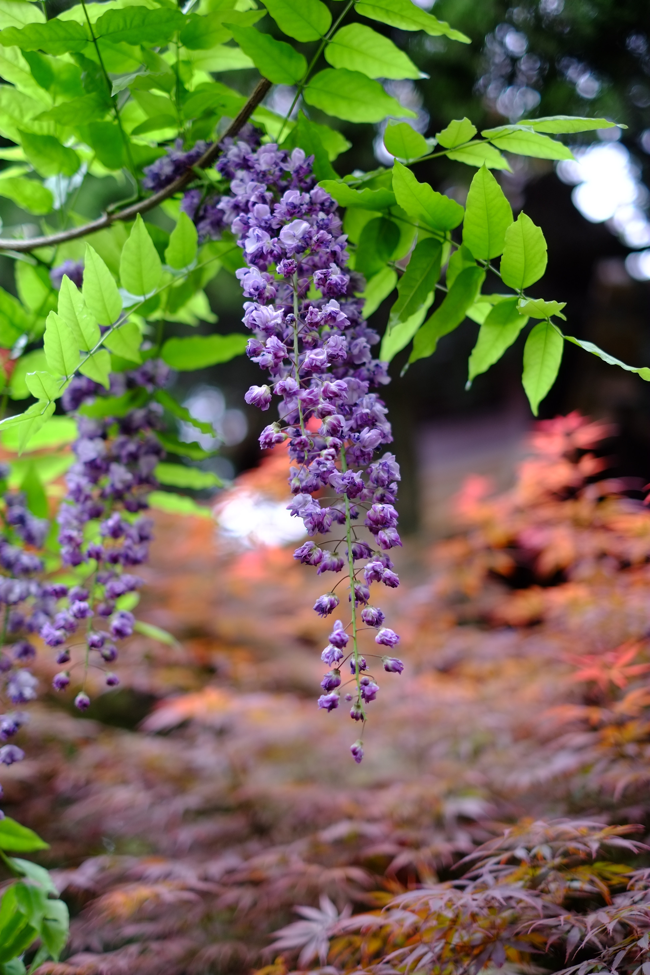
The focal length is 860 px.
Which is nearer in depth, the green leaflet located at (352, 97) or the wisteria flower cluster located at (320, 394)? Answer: the wisteria flower cluster
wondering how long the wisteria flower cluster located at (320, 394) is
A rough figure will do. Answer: 11 inches
